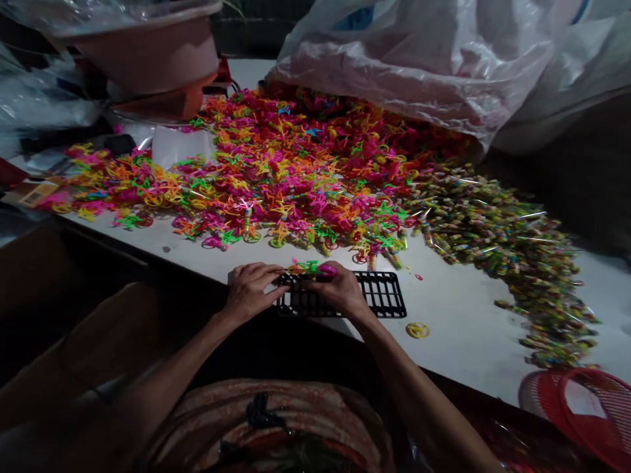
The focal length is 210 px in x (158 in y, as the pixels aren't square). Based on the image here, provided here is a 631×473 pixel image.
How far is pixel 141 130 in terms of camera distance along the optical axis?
0.472m

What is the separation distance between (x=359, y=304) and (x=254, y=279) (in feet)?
0.519

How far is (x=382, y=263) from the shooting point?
1.422 ft

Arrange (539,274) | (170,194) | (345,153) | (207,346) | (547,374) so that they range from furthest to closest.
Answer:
(345,153)
(539,274)
(547,374)
(170,194)
(207,346)

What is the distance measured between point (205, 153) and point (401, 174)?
48.3 centimetres

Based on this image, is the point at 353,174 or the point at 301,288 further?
the point at 353,174

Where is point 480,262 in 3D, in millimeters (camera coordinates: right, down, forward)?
(324, 71, 475)

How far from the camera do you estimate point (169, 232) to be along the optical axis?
1.226ft

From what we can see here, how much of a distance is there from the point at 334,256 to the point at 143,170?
46.2cm

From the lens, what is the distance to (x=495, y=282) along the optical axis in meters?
0.477

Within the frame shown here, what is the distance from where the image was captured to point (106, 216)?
14.13 inches

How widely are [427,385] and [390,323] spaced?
116mm

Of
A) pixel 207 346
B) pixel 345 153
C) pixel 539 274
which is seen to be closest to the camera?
pixel 207 346

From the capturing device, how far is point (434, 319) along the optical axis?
401 millimetres

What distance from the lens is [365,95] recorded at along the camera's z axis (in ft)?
1.639

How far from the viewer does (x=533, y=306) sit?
449 millimetres

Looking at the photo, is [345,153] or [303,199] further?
[345,153]

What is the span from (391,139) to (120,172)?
0.642m

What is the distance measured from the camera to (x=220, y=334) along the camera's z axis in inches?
10.86

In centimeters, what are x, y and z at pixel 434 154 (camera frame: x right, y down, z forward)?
(28.6, -26.7, 57.1)

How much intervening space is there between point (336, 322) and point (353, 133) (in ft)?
1.857

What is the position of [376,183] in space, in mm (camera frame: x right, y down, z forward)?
(142, -171, 538)

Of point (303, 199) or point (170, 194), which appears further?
point (303, 199)
